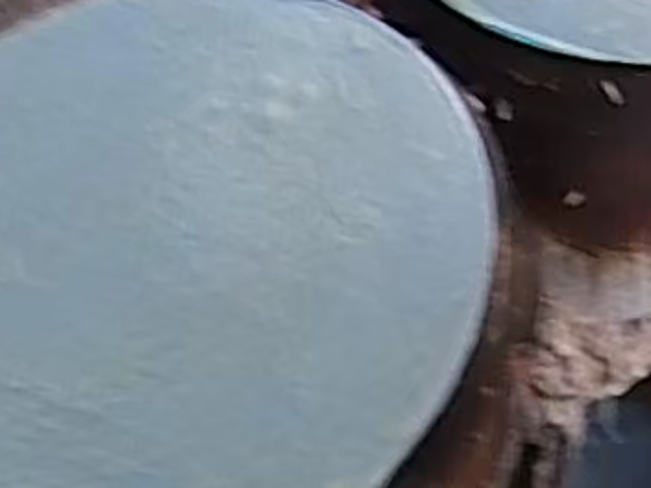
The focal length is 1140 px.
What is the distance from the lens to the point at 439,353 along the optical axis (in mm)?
566

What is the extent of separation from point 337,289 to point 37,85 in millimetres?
239

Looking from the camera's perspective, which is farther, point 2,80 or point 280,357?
point 2,80

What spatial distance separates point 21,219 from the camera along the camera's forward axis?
0.658 m

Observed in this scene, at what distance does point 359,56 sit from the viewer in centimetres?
66.8

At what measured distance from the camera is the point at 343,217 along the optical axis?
0.613 metres

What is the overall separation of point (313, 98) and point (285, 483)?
0.718 ft

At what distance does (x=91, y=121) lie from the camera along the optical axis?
68.2 centimetres

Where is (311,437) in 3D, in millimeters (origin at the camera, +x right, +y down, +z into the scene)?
(-4, 89, 559)

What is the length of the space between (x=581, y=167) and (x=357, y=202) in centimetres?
25.5

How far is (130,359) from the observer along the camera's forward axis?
59.8cm

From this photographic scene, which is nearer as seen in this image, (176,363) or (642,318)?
(176,363)

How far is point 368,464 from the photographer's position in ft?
1.798

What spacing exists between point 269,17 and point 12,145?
161 mm

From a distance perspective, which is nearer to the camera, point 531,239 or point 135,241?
point 135,241

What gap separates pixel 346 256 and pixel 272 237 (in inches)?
1.62

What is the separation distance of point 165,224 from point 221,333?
2.88 inches

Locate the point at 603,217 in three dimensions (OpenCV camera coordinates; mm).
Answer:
(210, -19, 850)

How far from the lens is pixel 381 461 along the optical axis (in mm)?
549

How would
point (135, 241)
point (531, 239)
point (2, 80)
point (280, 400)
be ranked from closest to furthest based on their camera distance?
point (280, 400) → point (135, 241) → point (2, 80) → point (531, 239)

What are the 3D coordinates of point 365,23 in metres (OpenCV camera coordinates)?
(0.023, -0.132, 0.682)

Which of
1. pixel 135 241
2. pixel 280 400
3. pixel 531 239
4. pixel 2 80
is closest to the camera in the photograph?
pixel 280 400

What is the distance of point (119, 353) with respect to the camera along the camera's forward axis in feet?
1.974
